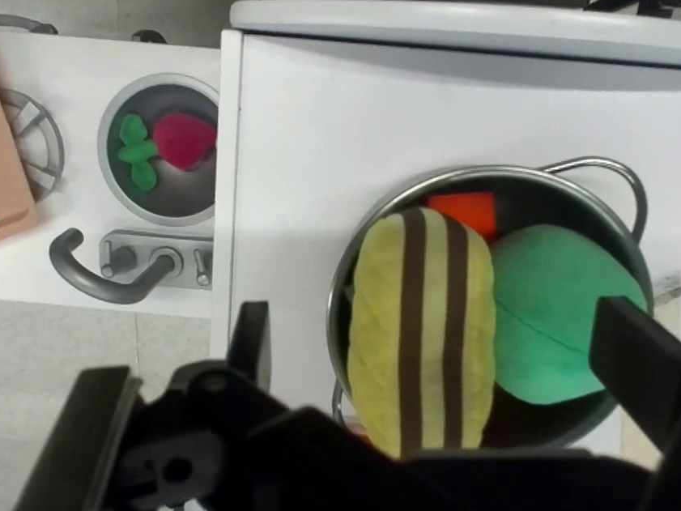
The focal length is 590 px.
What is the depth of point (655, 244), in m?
0.267
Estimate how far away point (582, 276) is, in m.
0.205
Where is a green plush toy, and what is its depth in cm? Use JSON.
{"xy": [556, 315], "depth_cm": 19.9}
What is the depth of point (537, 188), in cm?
22.3
